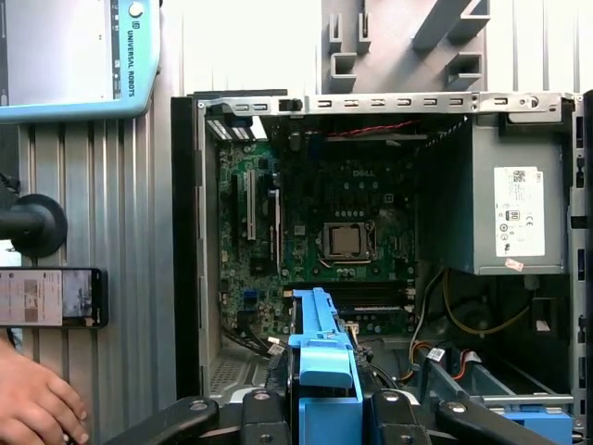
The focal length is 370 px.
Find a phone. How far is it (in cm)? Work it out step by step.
Location: (58, 297)
Opposite edges: (54, 268), (54, 326)
Size in the image = 326 - 268 = 58 px
Real size ≈ 7.5 cm
Depth = focal length × real size / size in the image = 370 × 7.5 / 58 = 47.8 cm
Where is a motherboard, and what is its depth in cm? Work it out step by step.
Location: (318, 213)
Opposite edges: (220, 236), (414, 236)
Size in the image = 414 - 220 = 194 px
Real size ≈ 24.2 cm
Depth = focal length × real size / size in the image = 370 × 24.2 / 194 = 46.2 cm
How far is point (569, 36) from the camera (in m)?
0.470
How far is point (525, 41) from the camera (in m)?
0.471
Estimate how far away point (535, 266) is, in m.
0.315
